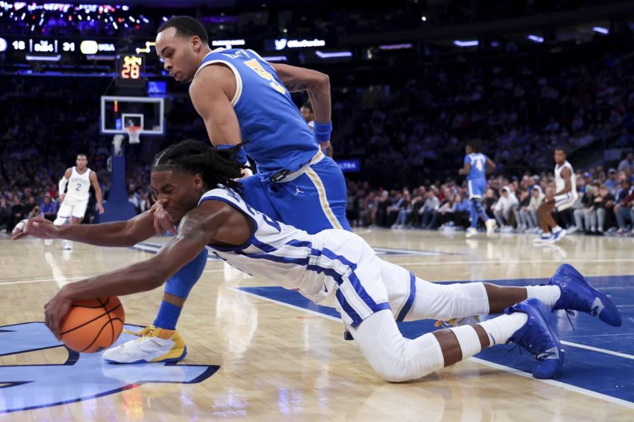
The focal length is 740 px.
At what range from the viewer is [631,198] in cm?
1630

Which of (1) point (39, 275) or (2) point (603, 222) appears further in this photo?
(2) point (603, 222)

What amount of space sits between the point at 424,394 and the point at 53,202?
70.4 feet

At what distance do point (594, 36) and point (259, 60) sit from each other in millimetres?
26002

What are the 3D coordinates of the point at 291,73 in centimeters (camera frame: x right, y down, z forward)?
(-15, -83, 444)

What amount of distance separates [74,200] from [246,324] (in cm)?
951

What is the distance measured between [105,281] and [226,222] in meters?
0.56

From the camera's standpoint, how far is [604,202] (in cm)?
1700

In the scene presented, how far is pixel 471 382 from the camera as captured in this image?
348 centimetres

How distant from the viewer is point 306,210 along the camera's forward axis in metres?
3.90

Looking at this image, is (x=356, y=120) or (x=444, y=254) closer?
(x=444, y=254)

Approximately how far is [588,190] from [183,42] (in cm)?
1528

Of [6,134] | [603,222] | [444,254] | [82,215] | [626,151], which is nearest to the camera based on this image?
[444,254]

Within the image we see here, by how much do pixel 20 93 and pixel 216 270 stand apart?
27399 millimetres

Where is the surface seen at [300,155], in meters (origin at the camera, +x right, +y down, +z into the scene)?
(-0.09, -0.30, 3.96)

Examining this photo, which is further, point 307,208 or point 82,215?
point 82,215

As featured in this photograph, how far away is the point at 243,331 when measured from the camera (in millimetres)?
4840

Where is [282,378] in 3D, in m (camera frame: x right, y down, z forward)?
(-0.17, 0.81, 3.58)

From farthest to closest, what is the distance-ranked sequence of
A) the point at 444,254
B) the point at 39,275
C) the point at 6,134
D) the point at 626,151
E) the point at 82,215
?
the point at 6,134 > the point at 626,151 > the point at 82,215 > the point at 444,254 > the point at 39,275

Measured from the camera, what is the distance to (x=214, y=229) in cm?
315

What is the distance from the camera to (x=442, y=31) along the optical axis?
30.2 meters

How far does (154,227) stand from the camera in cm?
377

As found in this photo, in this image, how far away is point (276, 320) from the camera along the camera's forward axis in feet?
17.3
